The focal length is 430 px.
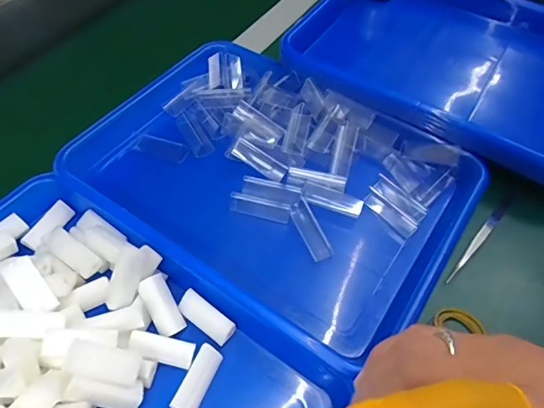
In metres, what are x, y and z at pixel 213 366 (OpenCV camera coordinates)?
(-0.042, 0.116, 0.308)

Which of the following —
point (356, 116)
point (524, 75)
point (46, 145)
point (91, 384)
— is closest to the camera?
point (91, 384)

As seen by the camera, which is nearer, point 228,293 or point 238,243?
point 228,293

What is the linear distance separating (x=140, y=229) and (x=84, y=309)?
72mm

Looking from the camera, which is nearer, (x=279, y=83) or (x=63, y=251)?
(x=63, y=251)

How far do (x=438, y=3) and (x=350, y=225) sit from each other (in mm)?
365

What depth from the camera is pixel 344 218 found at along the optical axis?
0.39 meters

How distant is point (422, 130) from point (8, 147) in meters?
1.77

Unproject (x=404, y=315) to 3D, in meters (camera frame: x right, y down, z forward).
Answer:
(0.104, 0.088, 0.340)

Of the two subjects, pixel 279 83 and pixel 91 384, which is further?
pixel 279 83

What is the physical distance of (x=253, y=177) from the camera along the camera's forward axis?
0.40 m

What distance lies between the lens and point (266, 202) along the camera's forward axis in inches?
15.33

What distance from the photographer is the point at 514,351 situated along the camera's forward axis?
171 millimetres

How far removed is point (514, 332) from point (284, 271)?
20.5cm

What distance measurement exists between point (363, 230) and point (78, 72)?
210.0 cm

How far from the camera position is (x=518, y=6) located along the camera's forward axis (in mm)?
534

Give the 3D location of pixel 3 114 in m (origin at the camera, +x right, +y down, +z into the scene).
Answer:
(-1.066, -0.354, 1.723)

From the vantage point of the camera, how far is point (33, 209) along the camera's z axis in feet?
1.23

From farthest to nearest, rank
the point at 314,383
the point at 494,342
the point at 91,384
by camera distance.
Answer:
the point at 314,383 > the point at 91,384 > the point at 494,342

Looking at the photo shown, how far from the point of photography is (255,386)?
1.012 feet

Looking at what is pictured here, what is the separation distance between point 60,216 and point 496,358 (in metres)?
0.34

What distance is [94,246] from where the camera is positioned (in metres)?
0.34

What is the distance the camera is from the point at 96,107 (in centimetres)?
204.4
